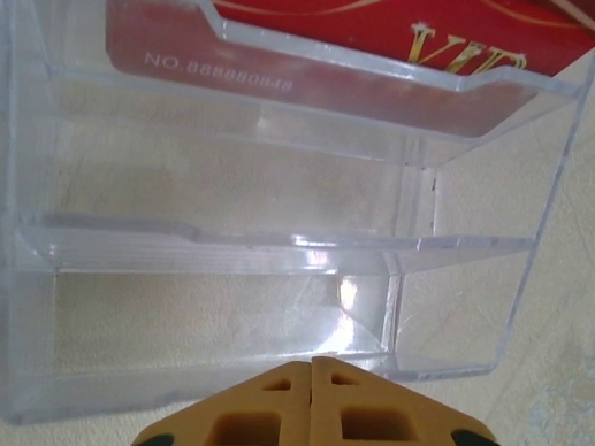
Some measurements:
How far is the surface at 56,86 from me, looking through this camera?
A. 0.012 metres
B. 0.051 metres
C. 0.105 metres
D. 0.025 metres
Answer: C
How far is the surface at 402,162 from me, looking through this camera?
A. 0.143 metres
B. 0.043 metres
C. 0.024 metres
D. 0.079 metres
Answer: A
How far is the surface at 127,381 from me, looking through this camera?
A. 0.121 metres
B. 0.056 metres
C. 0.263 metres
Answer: A
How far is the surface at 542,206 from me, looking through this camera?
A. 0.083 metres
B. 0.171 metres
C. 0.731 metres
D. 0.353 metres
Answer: B
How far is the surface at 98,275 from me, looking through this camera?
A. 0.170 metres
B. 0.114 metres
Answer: B
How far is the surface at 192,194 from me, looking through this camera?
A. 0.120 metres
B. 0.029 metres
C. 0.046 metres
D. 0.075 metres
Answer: A
